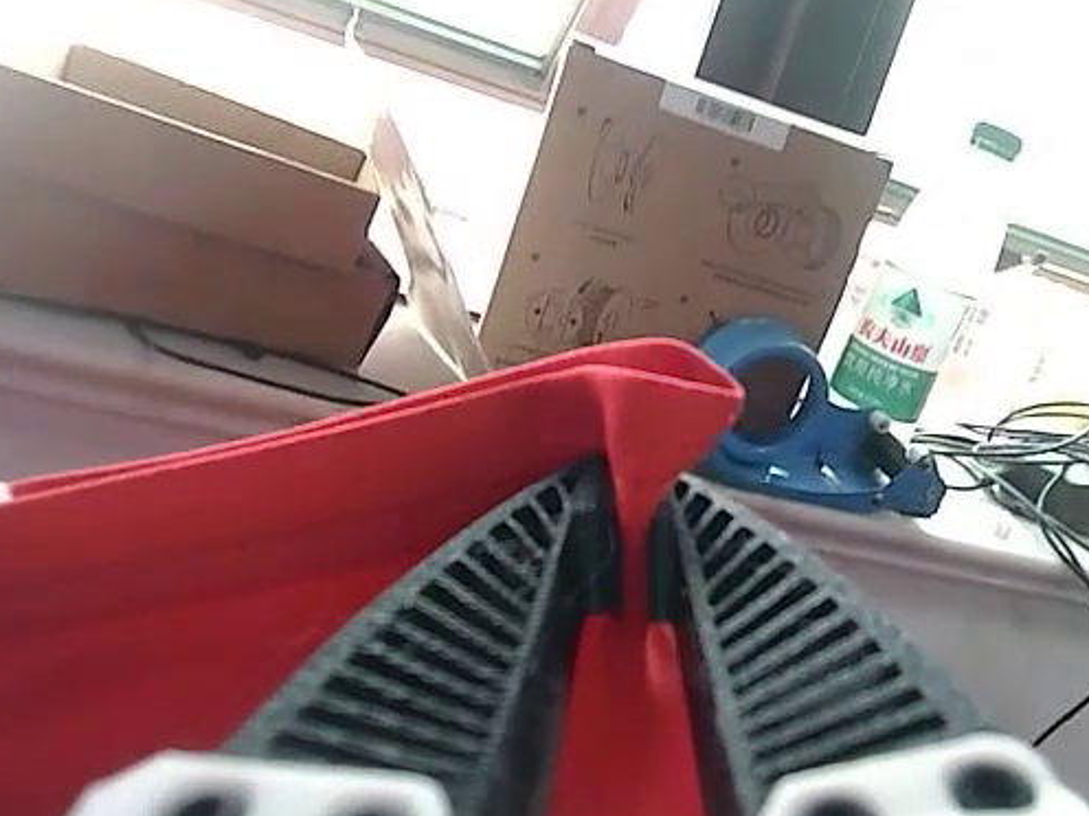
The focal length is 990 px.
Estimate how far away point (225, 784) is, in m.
0.074
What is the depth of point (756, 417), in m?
0.535
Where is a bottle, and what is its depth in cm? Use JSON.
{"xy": [912, 319], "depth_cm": 58.1}
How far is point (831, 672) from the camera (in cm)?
9.3
